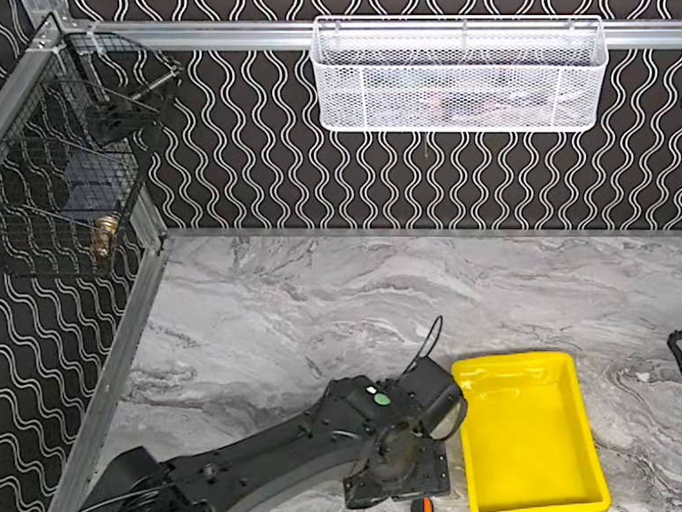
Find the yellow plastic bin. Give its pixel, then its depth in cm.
(535, 459), 94.7 cm
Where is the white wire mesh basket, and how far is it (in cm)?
(433, 60), 60.6 cm
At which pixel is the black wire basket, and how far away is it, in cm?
(57, 187), 95.8 cm
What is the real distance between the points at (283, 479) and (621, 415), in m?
0.62
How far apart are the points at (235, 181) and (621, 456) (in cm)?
79.8
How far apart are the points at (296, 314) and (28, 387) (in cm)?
39.6
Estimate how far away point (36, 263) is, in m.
0.91
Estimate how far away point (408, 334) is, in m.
1.09
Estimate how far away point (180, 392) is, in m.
1.02
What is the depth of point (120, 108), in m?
0.92
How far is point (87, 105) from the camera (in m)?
0.98
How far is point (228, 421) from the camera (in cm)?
99.0
